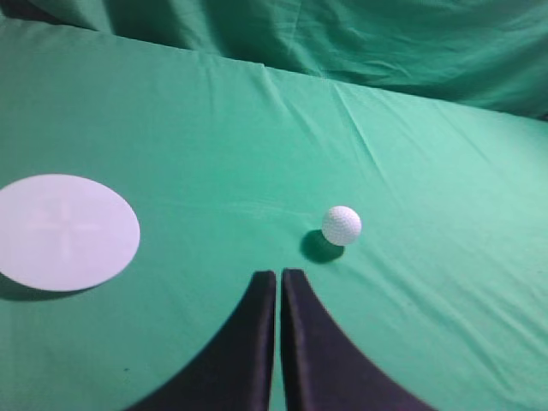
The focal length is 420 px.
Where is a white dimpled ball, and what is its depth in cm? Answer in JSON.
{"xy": [341, 227], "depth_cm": 40.6}
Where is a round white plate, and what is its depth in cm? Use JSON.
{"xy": [71, 233], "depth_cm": 34.4}
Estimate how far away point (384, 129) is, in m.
0.67
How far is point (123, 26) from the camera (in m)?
0.67
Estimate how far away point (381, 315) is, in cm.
37.9
